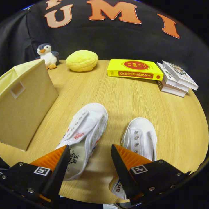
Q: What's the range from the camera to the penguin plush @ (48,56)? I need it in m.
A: In this image, the depth of the penguin plush @ (48,56) is roughly 0.433 m.
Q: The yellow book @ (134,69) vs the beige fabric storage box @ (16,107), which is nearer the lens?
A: Between the yellow book @ (134,69) and the beige fabric storage box @ (16,107), the one that comes first in depth is the beige fabric storage box.
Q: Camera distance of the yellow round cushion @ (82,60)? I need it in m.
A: The depth of the yellow round cushion @ (82,60) is 0.387 m.
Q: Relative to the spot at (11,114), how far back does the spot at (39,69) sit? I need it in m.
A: Measured from the camera, the spot at (39,69) sits behind the spot at (11,114) by 0.066 m.
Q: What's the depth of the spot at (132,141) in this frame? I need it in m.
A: The spot at (132,141) appears at a camera distance of 0.184 m.
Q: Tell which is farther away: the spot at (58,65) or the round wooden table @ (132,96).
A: Between the spot at (58,65) and the round wooden table @ (132,96), the object deeper in the scene is the spot at (58,65).
